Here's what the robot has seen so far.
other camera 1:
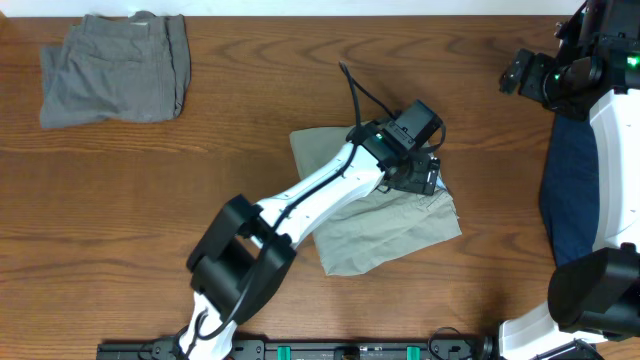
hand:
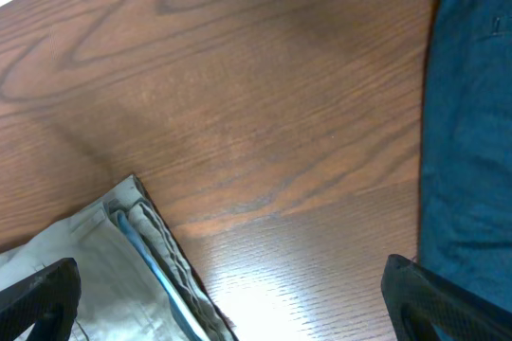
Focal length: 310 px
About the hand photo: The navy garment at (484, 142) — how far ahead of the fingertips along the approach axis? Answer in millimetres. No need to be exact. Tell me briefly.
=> Around 175 mm forward.
